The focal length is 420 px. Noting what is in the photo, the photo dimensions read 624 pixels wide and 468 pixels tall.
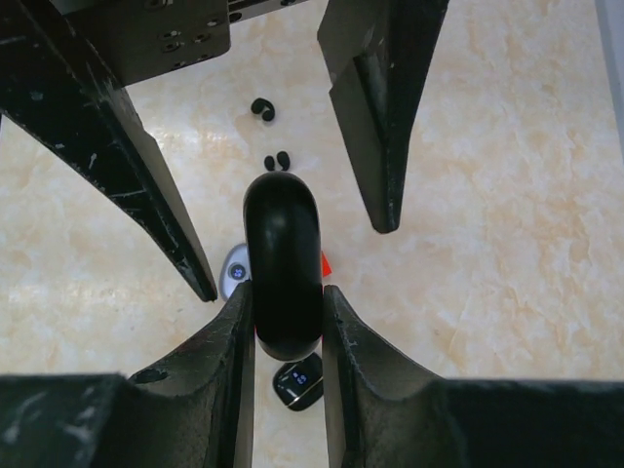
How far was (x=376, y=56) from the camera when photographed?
10.8 cm

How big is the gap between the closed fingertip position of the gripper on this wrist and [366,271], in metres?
0.30

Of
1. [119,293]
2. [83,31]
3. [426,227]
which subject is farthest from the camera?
[426,227]

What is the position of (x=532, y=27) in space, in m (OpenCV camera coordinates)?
(0.282, -0.264, 0.540)

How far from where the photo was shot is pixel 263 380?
40.4 cm

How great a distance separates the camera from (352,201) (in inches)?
17.86

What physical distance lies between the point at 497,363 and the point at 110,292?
39.9cm

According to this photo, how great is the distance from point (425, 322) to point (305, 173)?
20.1 cm

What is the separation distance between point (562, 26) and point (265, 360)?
55.7 centimetres

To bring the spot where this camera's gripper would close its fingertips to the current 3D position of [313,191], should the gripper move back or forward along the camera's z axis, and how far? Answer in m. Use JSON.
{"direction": "forward", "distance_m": 0.300}

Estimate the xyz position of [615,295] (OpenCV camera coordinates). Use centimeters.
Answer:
(35.0, 7.1, 48.6)

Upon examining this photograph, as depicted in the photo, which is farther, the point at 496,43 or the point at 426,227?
the point at 496,43

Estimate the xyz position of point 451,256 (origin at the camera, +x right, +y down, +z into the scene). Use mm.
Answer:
(152, 25, 461)

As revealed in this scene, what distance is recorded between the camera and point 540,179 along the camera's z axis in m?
0.50

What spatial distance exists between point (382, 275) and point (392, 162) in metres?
0.33

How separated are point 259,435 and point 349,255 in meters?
0.20

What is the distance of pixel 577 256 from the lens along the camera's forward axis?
0.49 metres

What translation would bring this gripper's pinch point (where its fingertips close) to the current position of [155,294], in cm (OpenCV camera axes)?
(-14.4, 3.7, 25.3)

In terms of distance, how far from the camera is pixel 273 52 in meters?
0.47

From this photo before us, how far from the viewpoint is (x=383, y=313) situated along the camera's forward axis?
0.44m

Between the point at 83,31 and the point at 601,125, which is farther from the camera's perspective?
the point at 601,125

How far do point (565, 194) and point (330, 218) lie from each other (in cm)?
28.7

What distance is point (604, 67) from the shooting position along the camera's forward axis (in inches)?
21.56

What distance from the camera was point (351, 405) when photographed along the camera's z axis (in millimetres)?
73

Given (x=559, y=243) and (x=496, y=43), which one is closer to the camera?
(x=559, y=243)

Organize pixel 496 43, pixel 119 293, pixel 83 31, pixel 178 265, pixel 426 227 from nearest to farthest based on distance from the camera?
1. pixel 83 31
2. pixel 178 265
3. pixel 119 293
4. pixel 426 227
5. pixel 496 43

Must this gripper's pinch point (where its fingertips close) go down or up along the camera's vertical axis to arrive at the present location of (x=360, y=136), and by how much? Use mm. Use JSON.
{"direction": "up", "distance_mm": 53}
